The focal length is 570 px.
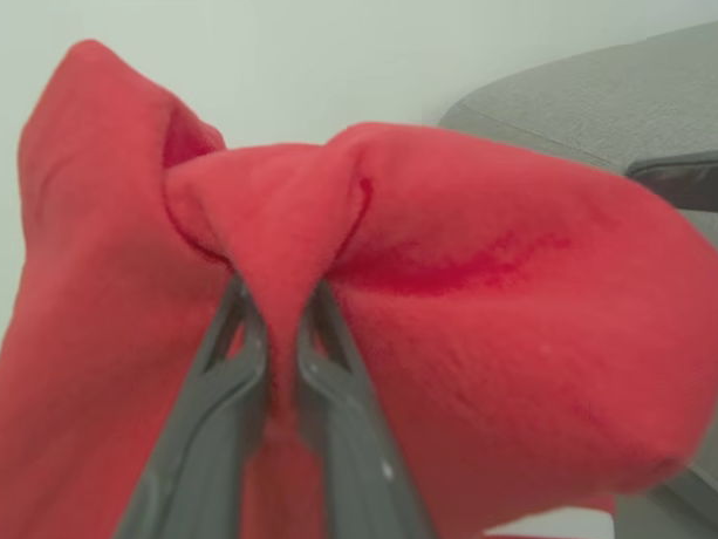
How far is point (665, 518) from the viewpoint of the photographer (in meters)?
0.61

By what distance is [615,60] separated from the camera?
713 mm

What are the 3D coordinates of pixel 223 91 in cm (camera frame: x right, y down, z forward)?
(-15.1, -19.9, 61.7)

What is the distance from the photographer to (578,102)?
0.62 m

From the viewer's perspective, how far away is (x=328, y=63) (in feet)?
2.20

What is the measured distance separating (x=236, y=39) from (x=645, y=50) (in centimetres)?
49.1

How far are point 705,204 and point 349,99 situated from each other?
601mm

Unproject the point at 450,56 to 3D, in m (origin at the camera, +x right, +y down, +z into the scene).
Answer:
(0.117, -0.276, 0.756)

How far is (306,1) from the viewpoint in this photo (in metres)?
0.62

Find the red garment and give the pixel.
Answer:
(519, 311)

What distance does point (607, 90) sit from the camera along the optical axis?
0.63 meters

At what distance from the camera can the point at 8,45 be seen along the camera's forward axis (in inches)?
19.01

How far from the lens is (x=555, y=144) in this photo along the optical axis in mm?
578
